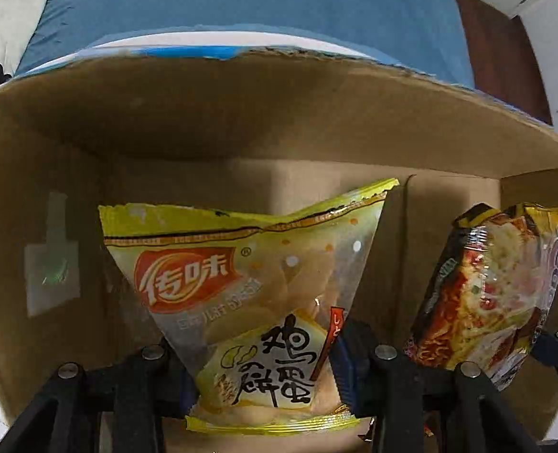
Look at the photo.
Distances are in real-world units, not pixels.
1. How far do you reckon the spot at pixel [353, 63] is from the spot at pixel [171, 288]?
8.4 cm.
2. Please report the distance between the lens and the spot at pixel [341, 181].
17.6 cm.
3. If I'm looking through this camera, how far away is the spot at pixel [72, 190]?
11.5 cm.
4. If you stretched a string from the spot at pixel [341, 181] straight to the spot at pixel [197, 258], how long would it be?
12.2 cm.
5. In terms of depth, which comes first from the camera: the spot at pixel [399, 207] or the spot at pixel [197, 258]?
The spot at pixel [197, 258].
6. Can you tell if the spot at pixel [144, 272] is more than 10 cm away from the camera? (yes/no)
No.
